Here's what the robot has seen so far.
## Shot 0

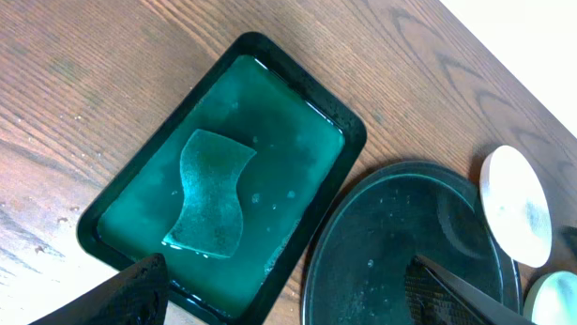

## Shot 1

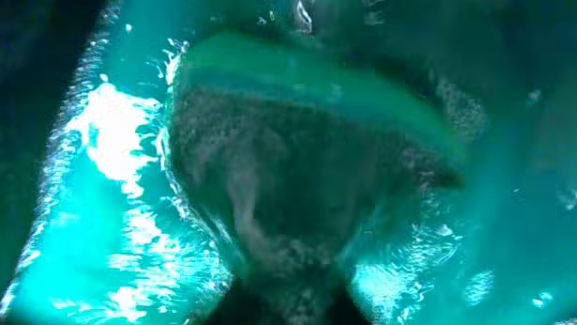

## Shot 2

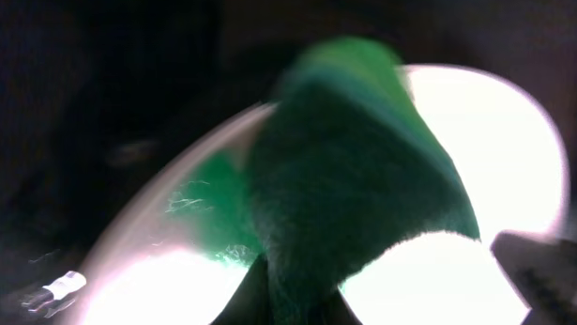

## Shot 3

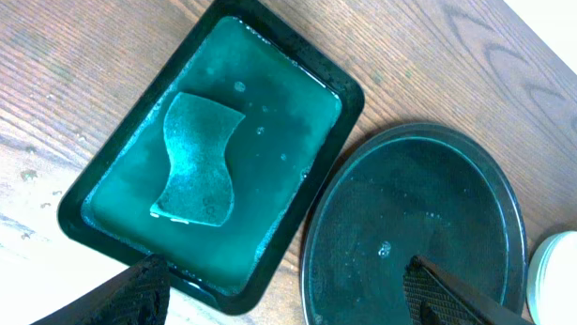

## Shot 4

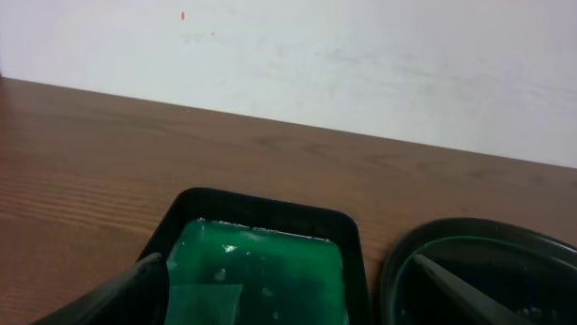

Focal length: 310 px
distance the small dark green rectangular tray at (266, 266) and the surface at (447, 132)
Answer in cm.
50.2
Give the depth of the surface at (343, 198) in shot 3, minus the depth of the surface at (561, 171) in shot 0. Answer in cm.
-22.1
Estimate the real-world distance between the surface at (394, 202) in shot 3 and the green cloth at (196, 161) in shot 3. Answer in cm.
24.4
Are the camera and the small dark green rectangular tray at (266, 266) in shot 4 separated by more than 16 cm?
Yes.
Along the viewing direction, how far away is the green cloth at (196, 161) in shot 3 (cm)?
30.3
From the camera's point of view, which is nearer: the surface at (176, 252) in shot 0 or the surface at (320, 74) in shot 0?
surface at (176, 252) in shot 0
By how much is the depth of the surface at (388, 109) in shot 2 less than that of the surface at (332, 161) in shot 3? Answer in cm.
23.3
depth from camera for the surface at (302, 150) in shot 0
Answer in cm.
37.1
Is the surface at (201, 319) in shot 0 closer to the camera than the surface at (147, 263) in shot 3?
No.
